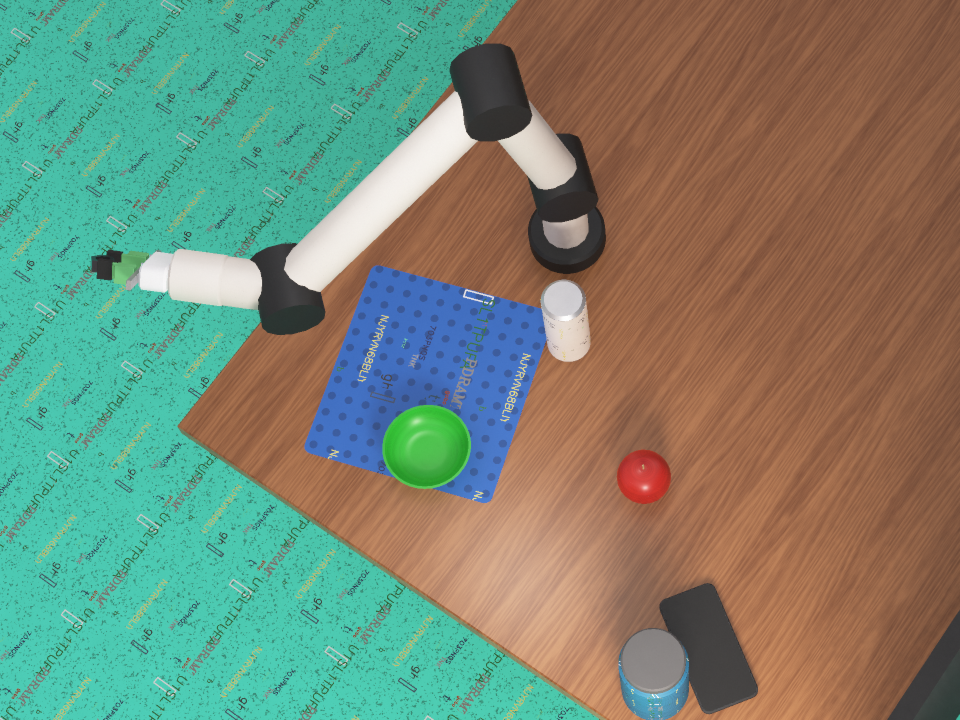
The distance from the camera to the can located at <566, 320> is 2.54 meters.
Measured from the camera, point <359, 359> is 2.69 meters away.
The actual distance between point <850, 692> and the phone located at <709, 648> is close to 0.17 meters.
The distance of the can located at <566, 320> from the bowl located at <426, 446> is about 0.24 meters.
